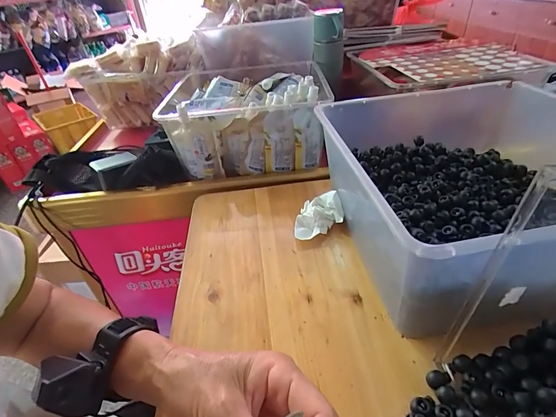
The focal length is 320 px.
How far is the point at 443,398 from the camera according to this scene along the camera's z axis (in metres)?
0.26

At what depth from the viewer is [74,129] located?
216.2cm

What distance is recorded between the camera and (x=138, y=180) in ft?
1.93

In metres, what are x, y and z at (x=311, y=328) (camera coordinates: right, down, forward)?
(0.035, 0.124, 0.335)

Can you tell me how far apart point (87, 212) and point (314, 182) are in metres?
0.42

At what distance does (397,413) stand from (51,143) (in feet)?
8.08

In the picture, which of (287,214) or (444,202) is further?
(287,214)

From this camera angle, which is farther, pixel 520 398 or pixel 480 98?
pixel 480 98

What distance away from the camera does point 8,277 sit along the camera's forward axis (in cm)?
25.4

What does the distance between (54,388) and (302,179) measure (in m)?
0.44

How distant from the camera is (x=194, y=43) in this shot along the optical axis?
786 millimetres

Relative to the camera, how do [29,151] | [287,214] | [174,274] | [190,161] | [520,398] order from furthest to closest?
[29,151] > [174,274] > [190,161] > [287,214] > [520,398]

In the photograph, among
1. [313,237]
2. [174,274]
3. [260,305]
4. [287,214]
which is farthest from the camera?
[174,274]

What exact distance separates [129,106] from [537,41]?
191.2 cm

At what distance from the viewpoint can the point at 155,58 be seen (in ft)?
2.56

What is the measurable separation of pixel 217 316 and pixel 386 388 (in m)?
0.18

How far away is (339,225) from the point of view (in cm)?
44.9

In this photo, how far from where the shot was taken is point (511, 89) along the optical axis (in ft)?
1.49

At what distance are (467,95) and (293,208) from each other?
0.983 ft

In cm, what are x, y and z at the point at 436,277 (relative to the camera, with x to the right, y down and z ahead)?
(12.3, 5.4, 25.2)

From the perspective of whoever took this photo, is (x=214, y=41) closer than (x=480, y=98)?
No

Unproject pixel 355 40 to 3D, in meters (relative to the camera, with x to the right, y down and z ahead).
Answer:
(0.186, -0.404, 0.777)

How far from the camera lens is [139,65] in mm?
803
